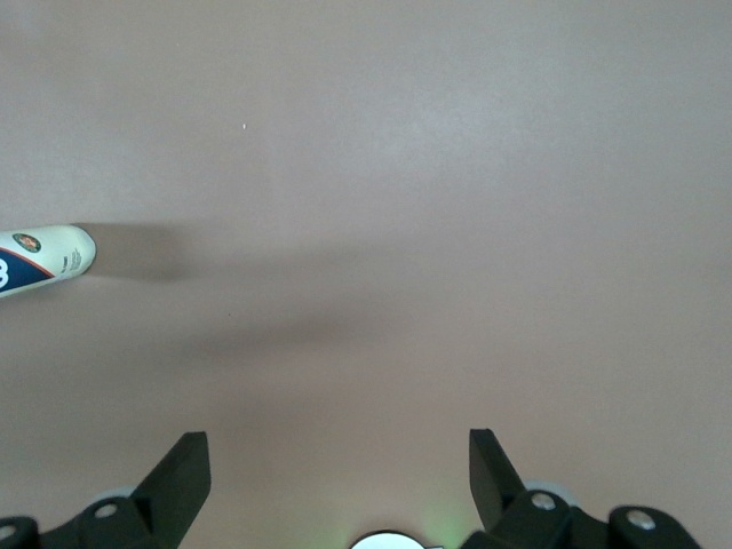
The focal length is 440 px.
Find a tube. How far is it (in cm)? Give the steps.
Location: (47, 262)
Edge pixels: (43, 226), (49, 282)
Size in pixels = √((49 - 43)² + (282 - 226)²) = 56 px
True size ≈ 7.1 cm
Distance from the camera = focal length × true size / size in pixels = 440 × 7.1 / 56 = 55.8 cm
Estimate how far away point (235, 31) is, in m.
0.557
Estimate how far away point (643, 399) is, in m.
0.654
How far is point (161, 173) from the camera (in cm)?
59.4
